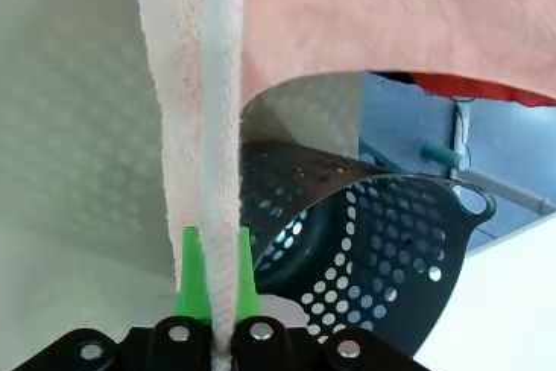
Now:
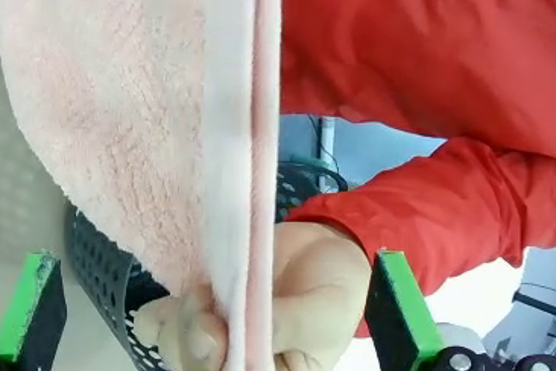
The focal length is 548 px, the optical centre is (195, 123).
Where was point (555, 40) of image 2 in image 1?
out of view
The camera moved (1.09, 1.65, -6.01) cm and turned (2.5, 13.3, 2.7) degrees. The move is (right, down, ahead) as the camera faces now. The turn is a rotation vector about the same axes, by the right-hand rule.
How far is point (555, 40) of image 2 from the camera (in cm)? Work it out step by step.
In image 1: out of view, so can't triangulate
Depth by eye ≈ 38.8 cm
